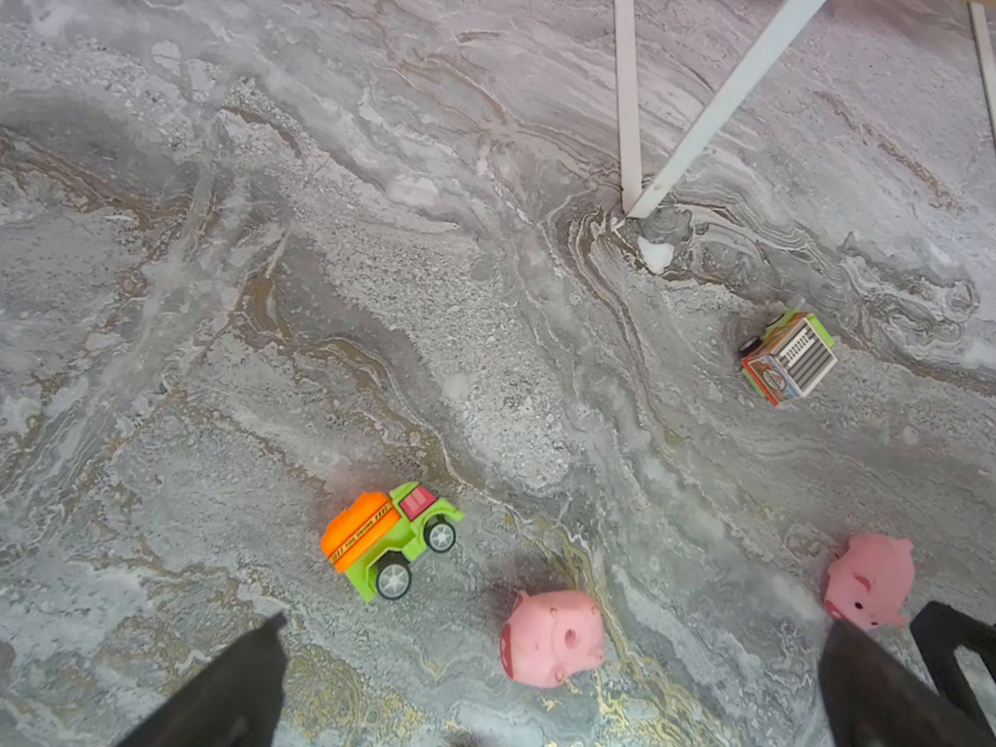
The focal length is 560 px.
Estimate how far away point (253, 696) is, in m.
0.09
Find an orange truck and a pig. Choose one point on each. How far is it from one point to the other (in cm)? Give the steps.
Orange truck: at (385, 533), depth ≈ 21.5 cm
Pig: at (550, 646), depth ≈ 21.7 cm
Difference in the image plane ≈ 7.6 cm
Depth difference = 21.7 − 21.5 = 0.2 cm
Total distance = √(difference in the image plane² + depth difference²) = √(7.6² + 0.2²) = 7.6 cm
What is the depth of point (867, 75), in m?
0.37
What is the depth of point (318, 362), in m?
0.24
